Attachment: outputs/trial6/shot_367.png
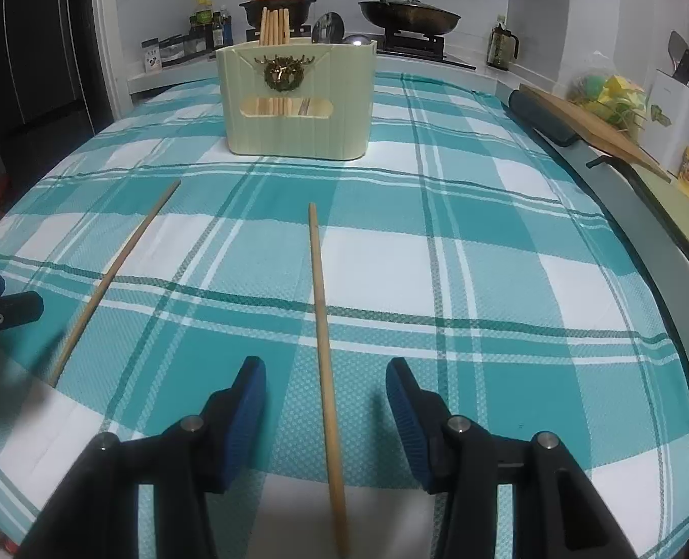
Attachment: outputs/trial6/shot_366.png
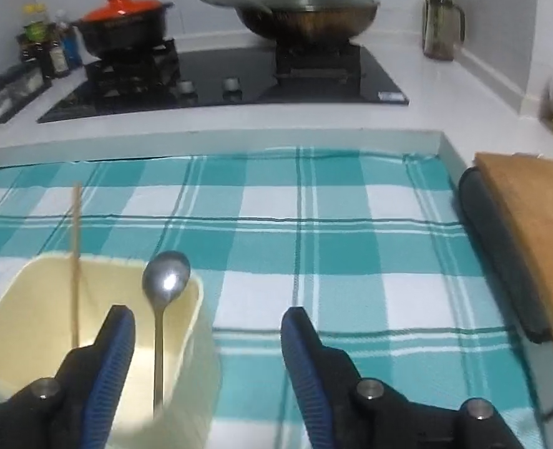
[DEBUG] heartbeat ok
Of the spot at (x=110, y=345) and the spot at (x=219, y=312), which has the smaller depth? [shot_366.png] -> the spot at (x=110, y=345)
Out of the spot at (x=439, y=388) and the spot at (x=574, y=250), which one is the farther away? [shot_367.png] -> the spot at (x=574, y=250)
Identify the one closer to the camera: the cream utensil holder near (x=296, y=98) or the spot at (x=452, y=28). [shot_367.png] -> the cream utensil holder near (x=296, y=98)
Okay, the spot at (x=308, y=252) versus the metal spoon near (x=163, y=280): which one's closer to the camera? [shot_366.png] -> the metal spoon near (x=163, y=280)
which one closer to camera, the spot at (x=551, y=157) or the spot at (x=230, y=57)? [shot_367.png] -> the spot at (x=230, y=57)
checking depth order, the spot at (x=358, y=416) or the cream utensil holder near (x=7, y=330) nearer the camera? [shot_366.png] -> the spot at (x=358, y=416)
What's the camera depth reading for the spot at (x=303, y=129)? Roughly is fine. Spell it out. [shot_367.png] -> eleven inches
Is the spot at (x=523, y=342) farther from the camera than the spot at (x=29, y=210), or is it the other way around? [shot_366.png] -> the spot at (x=29, y=210)
